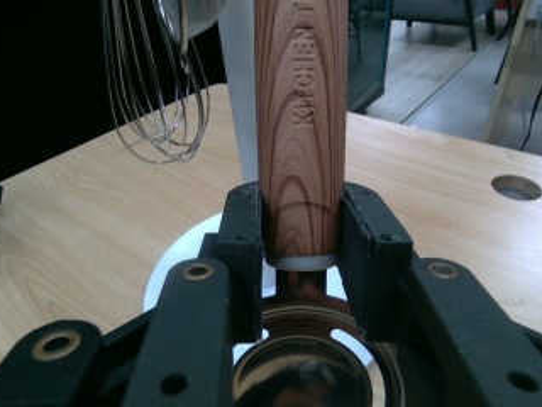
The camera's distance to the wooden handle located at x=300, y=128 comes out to 95mm.
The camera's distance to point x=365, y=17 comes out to 1748mm.
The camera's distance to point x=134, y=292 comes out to 325mm.
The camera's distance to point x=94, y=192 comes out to 457mm.
